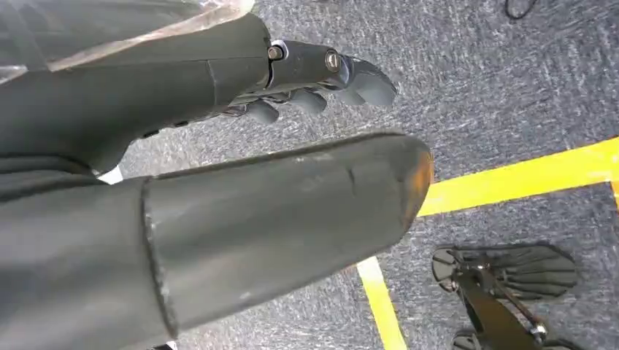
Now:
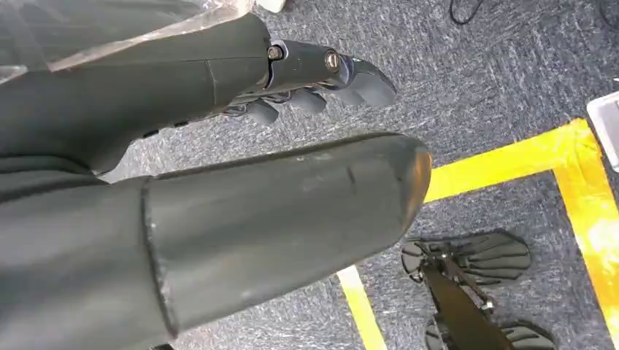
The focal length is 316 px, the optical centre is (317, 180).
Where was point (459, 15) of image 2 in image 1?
[513, 9]
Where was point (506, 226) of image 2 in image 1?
[551, 239]
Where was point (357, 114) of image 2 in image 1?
[391, 113]
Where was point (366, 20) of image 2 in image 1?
[406, 12]
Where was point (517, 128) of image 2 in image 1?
[572, 135]
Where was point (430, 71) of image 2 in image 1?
[475, 69]
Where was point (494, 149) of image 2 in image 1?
[543, 156]
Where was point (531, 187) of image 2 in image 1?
[583, 199]
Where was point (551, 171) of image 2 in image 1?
[608, 184]
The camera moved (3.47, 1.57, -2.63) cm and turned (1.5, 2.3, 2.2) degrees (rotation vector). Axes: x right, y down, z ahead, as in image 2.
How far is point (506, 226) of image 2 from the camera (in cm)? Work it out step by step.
In image 1: (551, 239)
Lens distortion: small
Corrected for the turn = (551, 239) rotated by (-1.5, -2.3, -2.2) degrees = (535, 237)
Shift in x = 535 - 506 = 29 px
Pixels from centre = 535 - 317 = 218 px
Depth = (focal length × move right - pixels from centre × move ahead) / shift = (316 × 3.47 - 218 × (-2.63)) / 29 = (1096.52 - (-573.34)) / 29 = 1669.86 / 29 = 57.6 cm
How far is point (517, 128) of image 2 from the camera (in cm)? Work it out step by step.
In image 1: (572, 135)
Lens distortion: small
Corrected for the turn = (572, 135) rotated by (-1.5, -2.3, -2.2) degrees = (549, 135)
Shift in x = 549 - 517 = 32 px
Pixels from centre = 549 - 317 = 232 px
Depth = (focal length × move right - pixels from centre × move ahead) / shift = (316 × 3.47 - 232 × (-2.63)) / 32 = (1096.52 - (-610.16)) / 32 = 1706.68 / 32 = 53.3 cm
